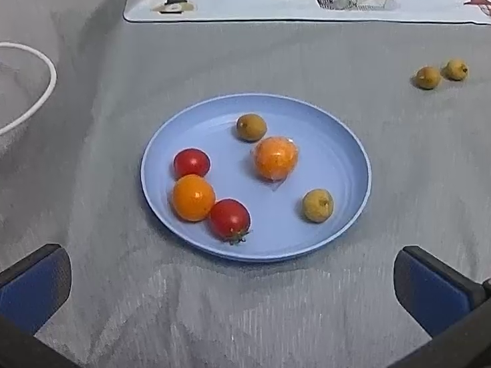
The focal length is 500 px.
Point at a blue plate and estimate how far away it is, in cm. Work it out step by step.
Position in the image: (344, 151)
Edge pixels: (139, 178), (371, 178)
Size in the image = 371 - 139 = 232 px
Physical size ≈ 19.6 cm
Depth = focal length × physical size / size in the image = 500 × 19.6 / 232 = 42.2 cm
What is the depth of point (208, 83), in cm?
55.0
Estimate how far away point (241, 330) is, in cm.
32.6
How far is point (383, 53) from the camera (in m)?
0.599
